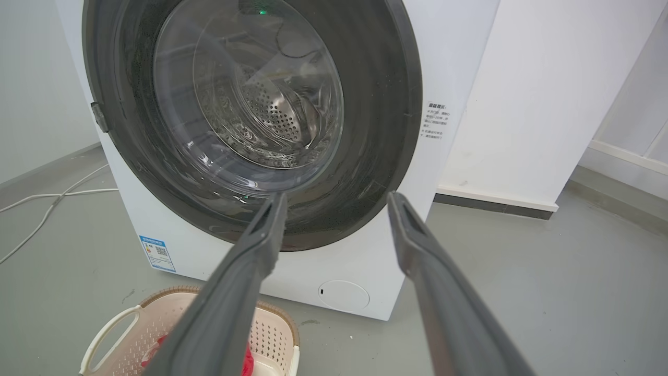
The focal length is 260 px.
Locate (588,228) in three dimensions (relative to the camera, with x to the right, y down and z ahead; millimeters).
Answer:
(1026, 171, 981)

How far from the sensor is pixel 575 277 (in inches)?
30.15

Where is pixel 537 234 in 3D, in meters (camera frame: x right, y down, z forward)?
(0.771, 0.183, 0.937)

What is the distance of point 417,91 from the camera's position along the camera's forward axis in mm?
287

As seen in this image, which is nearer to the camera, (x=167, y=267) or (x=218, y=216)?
(x=218, y=216)

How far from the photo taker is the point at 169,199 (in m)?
0.466

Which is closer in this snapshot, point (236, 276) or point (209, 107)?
point (236, 276)

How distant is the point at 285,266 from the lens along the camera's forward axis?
55.2cm

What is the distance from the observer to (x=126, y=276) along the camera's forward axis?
67.6 centimetres

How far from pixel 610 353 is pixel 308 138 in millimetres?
868

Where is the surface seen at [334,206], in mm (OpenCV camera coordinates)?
(5, 33, 405)

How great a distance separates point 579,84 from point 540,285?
2.065ft

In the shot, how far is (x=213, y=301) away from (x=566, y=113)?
44.47 inches

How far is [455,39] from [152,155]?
486 mm

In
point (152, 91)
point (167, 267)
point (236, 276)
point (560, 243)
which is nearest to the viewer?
point (236, 276)

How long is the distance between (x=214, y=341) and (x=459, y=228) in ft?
3.342

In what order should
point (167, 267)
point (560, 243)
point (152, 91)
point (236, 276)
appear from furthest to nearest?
point (560, 243) > point (167, 267) > point (152, 91) > point (236, 276)

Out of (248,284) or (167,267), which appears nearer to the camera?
(248,284)

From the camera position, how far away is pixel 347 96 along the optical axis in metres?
0.330

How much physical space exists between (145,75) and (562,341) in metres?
1.025

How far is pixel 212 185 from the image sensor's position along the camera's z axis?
0.457 meters

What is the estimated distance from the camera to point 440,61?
1.015 ft

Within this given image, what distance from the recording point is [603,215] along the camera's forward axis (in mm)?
1064
